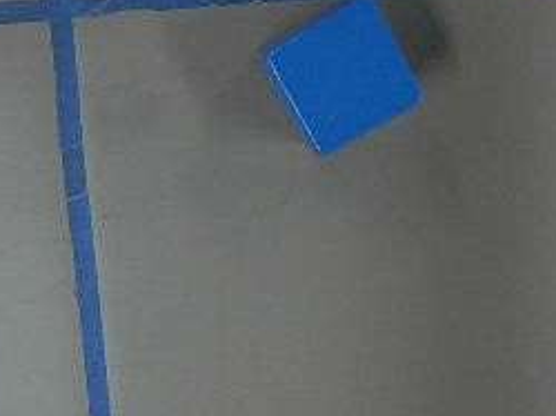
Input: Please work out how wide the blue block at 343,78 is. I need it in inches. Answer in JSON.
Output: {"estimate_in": 1.9}
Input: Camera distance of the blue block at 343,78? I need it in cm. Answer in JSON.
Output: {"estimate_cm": 42.1}
